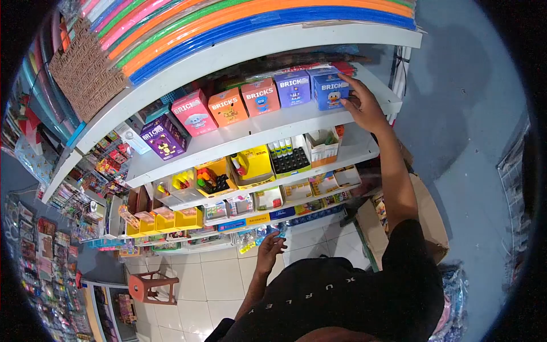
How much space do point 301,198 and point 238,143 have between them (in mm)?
540

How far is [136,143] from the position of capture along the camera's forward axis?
0.435 metres

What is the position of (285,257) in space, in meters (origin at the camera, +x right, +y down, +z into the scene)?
(0.152, 0.700, 1.357)

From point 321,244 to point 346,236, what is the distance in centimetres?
22.3

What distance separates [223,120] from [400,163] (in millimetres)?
439

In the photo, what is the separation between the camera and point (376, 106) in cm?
31.2

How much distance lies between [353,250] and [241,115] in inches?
55.31

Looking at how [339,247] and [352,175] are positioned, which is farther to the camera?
[339,247]

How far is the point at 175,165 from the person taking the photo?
440 mm

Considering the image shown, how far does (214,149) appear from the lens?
0.424 m

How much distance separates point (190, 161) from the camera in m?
0.438

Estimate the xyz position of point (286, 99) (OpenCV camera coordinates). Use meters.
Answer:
(0.045, -0.185, 0.406)

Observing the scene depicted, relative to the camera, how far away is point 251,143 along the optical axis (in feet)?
1.403

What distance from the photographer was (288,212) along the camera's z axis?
1051mm

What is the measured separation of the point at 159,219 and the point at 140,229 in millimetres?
182

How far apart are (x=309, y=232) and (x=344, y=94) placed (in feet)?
4.233

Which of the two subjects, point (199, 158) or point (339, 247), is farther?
point (339, 247)

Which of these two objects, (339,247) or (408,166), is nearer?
(408,166)

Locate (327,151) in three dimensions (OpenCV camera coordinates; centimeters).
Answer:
(19.2, -7.3, 53.9)

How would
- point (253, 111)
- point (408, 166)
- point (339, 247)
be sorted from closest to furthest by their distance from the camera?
point (253, 111) < point (408, 166) < point (339, 247)

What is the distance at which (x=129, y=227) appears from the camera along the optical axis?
0.933m

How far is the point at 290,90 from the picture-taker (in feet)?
1.264

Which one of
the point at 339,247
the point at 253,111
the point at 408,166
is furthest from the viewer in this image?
the point at 339,247
